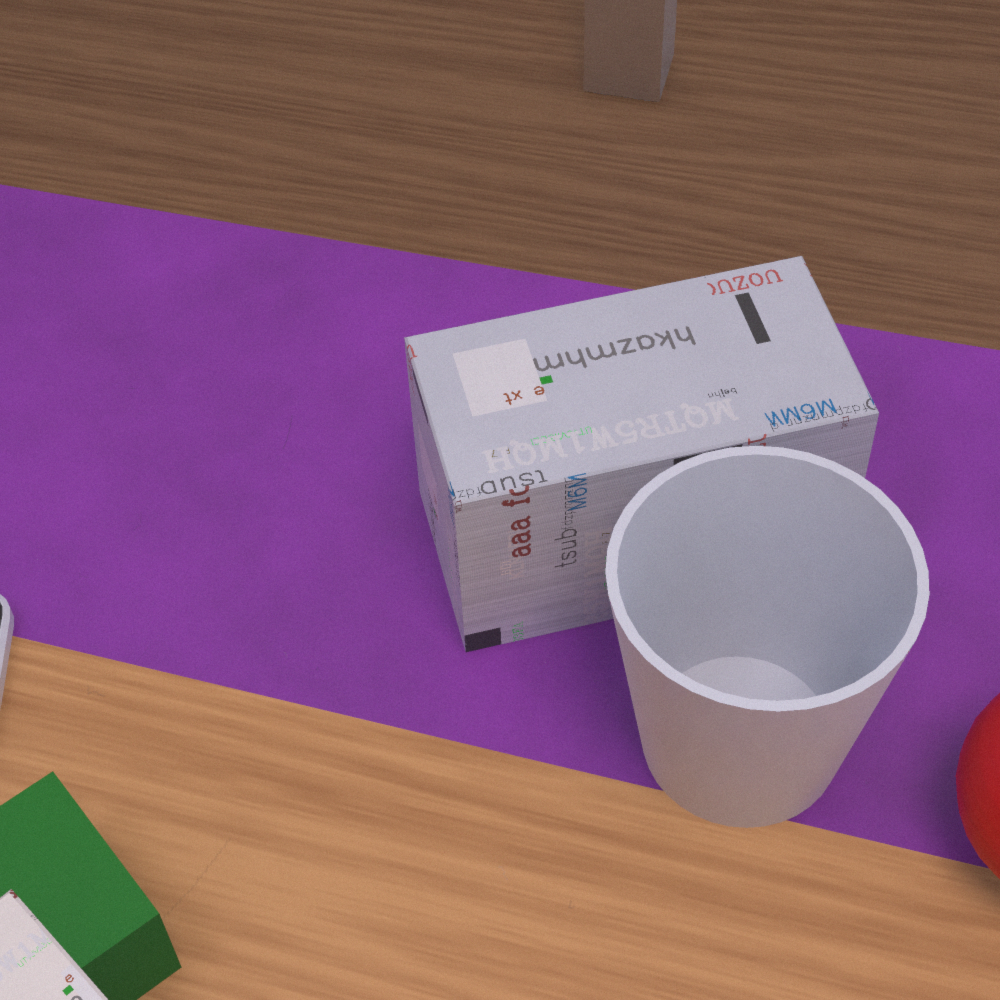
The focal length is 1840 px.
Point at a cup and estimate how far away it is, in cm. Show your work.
Position in the image: (761, 622)
Edges: (651, 772), (837, 463)
Size in pixels = √((837 − 651)² + (772 − 463)²) = 361 px
Actual size ≈ 10.6 cm
Depth = focal length × actual size ÷ size in pixels = 1840 × 10.6 ÷ 361 = 54.0 cm
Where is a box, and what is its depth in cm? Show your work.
Position in the image: (609, 423)
Edges: (422, 497), (870, 396)
Size in pixels = √((870 − 422)² + (497 − 396)²) = 459 px
Actual size ≈ 14.3 cm
Depth = focal length × actual size ÷ size in pixels = 1840 × 14.3 ÷ 459 = 57.3 cm
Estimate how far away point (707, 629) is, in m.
0.55
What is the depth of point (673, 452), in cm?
51.6
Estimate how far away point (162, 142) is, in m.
1.84
